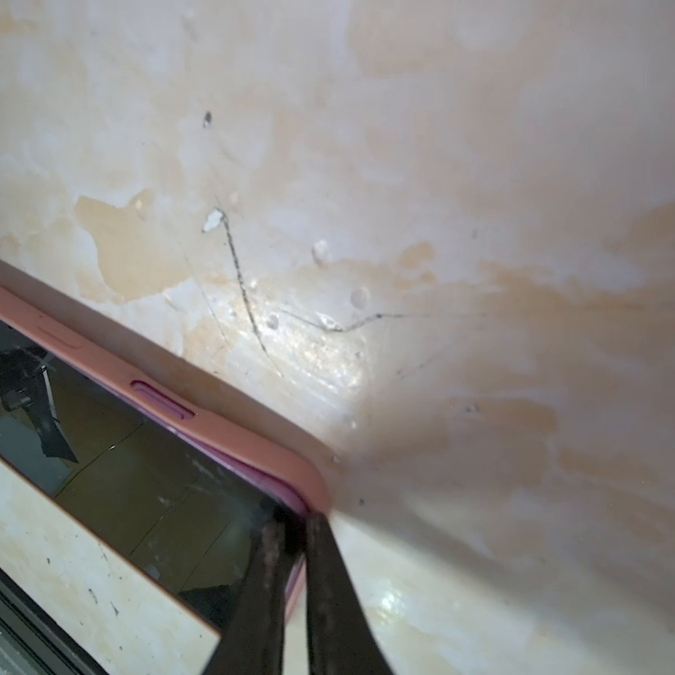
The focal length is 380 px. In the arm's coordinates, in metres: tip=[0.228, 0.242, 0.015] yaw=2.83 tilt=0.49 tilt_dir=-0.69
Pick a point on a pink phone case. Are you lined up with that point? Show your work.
Pink phone case: pixel (280, 472)
Spot straight below the gripper: (308, 501)
Offset right in the picture ≈ -0.003 m
Offset up in the picture ≈ 0.014 m
Picture right, in the arm's axes = (cos(yaw), sin(yaw)) = (cos(2.83), sin(2.83)) = (-0.952, 0.307)
Picture up, in the arm's axes = (-sin(yaw), cos(yaw)) = (-0.307, -0.952)
Move = offset right · picture right + offset up · picture up = -0.003 · (-0.952, 0.307) + 0.014 · (-0.307, -0.952) = (-0.001, -0.014) m
Goal = tip + move = (0.228, 0.242) + (-0.001, -0.014) = (0.227, 0.228) m
Length of the move = √((-0.001)² + (-0.014)²) = 0.014 m
Lined up (within 0.02 m)? 0.014 < 0.02, so yes
